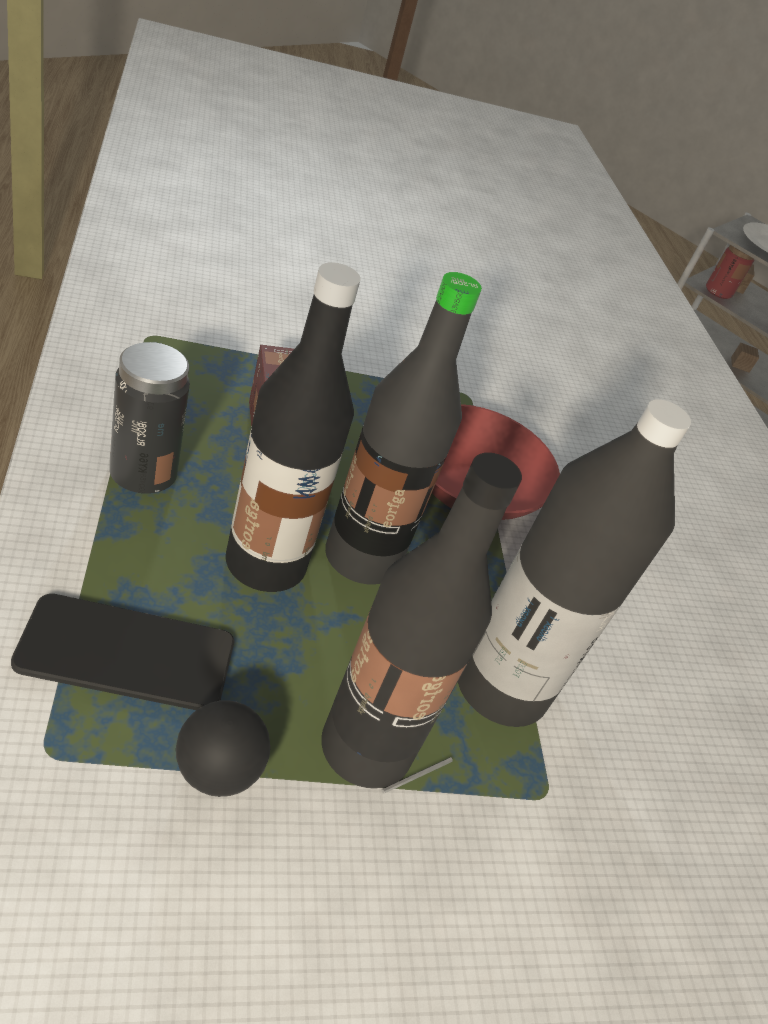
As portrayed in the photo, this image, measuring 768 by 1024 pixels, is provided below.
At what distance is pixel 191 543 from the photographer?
2.639ft

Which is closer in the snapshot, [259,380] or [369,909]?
[369,909]

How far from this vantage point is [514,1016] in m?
0.587

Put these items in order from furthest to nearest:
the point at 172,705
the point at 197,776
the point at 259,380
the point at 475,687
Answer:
the point at 259,380, the point at 475,687, the point at 172,705, the point at 197,776

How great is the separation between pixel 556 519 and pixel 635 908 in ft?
0.998

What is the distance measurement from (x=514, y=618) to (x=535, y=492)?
0.294 m

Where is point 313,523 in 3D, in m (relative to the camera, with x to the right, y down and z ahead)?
(-0.060, 0.010, 0.745)

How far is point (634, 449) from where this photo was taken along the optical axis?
23.01 inches

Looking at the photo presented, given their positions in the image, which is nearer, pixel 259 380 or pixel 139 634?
pixel 139 634

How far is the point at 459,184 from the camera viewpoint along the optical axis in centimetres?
154.6

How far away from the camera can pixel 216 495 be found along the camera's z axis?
856 mm

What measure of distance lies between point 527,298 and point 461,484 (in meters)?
0.473

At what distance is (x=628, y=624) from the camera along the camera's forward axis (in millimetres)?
879

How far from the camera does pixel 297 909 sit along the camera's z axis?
60.0cm

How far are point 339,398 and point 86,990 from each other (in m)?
0.423

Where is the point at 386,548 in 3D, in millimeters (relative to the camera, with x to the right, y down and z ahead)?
(2, 33, 793)

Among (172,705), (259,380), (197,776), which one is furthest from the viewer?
(259,380)

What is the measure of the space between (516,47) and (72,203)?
2.423 meters

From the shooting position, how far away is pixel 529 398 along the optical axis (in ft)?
3.680

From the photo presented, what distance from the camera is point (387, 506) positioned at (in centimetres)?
75.5

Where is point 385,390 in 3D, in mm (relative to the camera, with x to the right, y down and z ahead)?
(1, -97, 706)

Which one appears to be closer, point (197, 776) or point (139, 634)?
point (197, 776)

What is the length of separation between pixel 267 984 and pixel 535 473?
0.584 m
